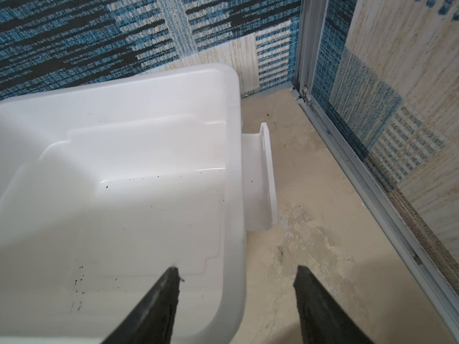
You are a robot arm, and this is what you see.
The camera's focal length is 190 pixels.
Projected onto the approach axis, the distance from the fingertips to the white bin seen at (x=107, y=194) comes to 25 centimetres.
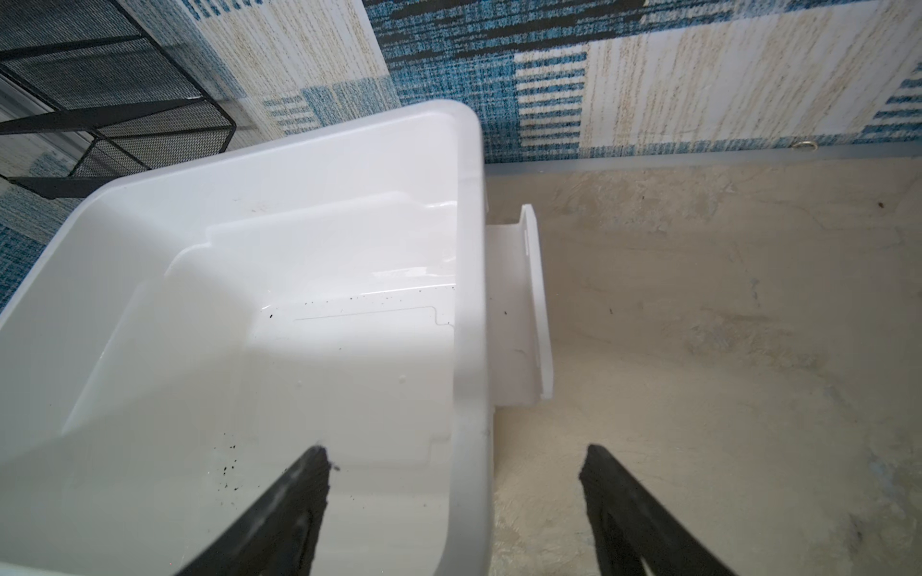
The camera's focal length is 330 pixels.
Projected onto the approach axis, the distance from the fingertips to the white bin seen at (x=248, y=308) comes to 28 centimetres.
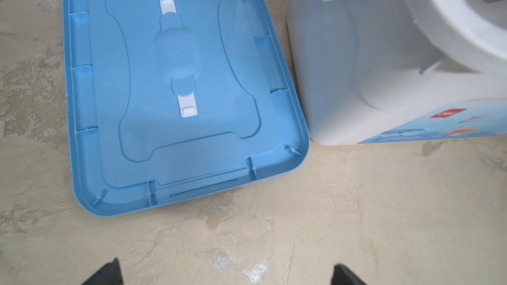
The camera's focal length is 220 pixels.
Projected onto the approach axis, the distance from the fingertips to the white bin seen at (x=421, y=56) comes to 5 centimetres.
